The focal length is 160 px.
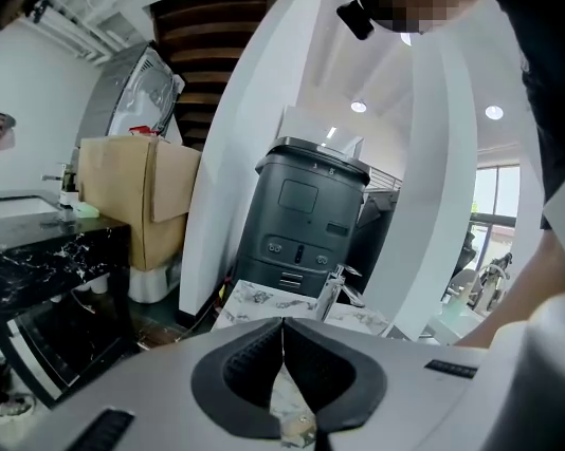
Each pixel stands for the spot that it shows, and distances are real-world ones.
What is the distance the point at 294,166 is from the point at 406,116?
570.0 cm

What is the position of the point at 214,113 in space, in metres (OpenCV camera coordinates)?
(-0.869, -1.469, 1.778)

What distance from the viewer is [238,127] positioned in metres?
0.65

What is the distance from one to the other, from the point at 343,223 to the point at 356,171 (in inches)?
9.57

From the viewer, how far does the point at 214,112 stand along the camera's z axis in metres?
1.77

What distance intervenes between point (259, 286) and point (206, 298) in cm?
57.2

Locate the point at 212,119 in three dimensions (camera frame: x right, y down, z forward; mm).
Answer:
(-895, -1384, 1795)

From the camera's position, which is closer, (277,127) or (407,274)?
(407,274)

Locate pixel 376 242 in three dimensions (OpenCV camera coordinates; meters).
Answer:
(0.570, 0.096, 0.892)

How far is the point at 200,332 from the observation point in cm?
64.7

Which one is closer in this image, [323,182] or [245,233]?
[323,182]

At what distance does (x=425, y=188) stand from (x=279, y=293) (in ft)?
2.03

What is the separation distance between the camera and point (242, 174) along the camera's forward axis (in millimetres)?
922

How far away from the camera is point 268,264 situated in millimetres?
709

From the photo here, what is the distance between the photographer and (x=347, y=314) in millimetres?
403

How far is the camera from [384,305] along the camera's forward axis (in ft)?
1.66

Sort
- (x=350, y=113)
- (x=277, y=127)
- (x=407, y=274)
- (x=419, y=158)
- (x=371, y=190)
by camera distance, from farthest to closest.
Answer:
1. (x=350, y=113)
2. (x=277, y=127)
3. (x=371, y=190)
4. (x=419, y=158)
5. (x=407, y=274)

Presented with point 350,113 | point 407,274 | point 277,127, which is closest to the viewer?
point 407,274

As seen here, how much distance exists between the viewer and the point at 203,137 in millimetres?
2005

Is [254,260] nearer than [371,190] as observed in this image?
Yes

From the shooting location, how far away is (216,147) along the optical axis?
0.59 meters

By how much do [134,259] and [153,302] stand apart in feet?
1.65

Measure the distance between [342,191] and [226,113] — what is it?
0.60 metres
